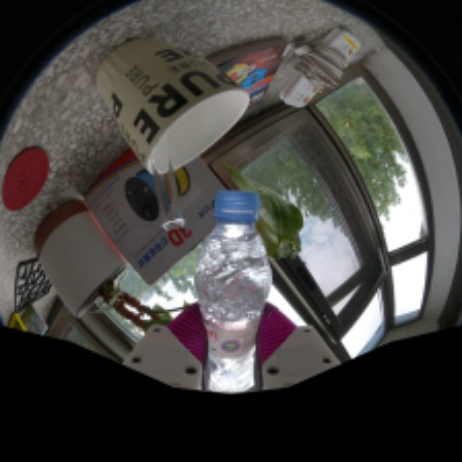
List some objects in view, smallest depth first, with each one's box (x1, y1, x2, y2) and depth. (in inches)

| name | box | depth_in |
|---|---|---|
| colorful box | [85, 151, 225, 285] | 10.0 |
| green leafy plant | [221, 163, 303, 260] | 11.2 |
| white power adapter | [280, 72, 320, 107] | 11.5 |

